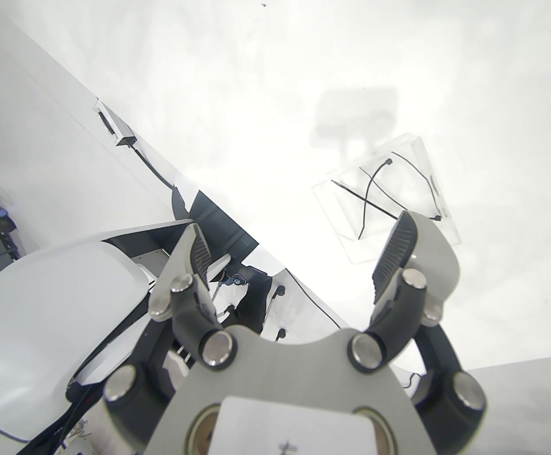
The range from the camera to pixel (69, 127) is 159.8 cm.
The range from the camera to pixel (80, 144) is 164.3 cm.
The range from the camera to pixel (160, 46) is 22.2 cm.
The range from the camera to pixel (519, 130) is 11.9 cm.
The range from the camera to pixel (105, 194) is 184.7 cm.
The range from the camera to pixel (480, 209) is 15.4 cm.
